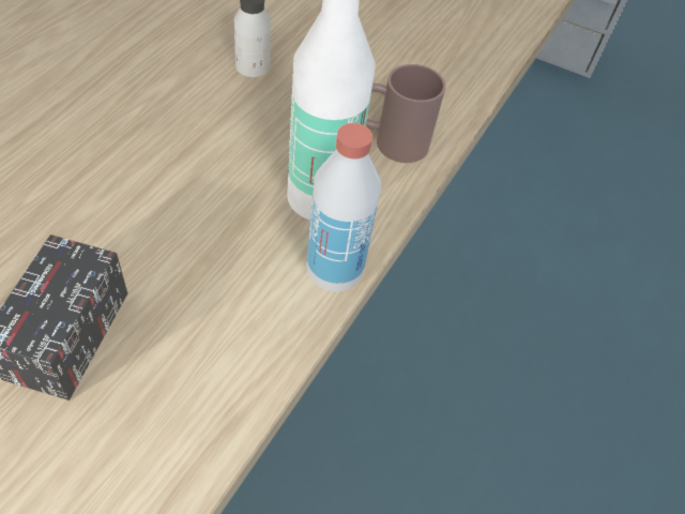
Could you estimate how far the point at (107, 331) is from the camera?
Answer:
66.1 cm
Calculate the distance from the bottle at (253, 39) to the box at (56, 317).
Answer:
44.2 cm
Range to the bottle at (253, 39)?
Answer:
85.7 cm
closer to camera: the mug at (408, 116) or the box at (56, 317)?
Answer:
the box
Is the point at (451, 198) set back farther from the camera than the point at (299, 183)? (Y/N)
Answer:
Y
